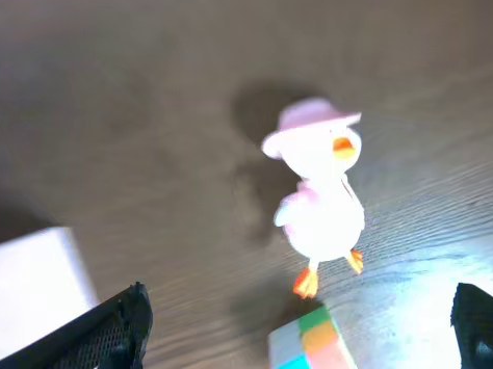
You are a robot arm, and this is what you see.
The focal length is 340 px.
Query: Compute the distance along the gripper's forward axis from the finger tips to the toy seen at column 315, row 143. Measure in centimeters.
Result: 12.1
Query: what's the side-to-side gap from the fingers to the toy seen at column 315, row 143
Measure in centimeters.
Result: 1.3 right
